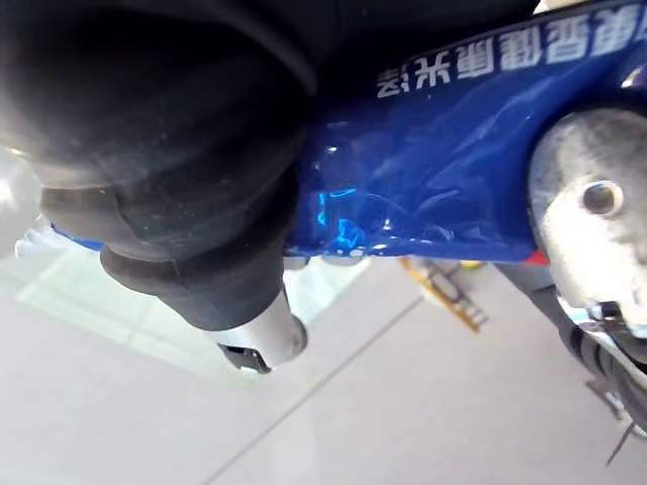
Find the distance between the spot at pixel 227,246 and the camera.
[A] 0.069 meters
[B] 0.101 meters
A
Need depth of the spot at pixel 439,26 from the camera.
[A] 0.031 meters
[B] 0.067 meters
B
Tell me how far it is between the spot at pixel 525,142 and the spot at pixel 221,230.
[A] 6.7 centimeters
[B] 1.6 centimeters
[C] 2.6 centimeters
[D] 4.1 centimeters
A
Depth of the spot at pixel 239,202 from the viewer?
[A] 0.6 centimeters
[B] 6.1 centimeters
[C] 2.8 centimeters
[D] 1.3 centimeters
B
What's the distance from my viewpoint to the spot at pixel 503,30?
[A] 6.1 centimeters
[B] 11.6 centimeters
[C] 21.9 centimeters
A
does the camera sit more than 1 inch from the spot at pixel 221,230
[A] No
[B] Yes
B
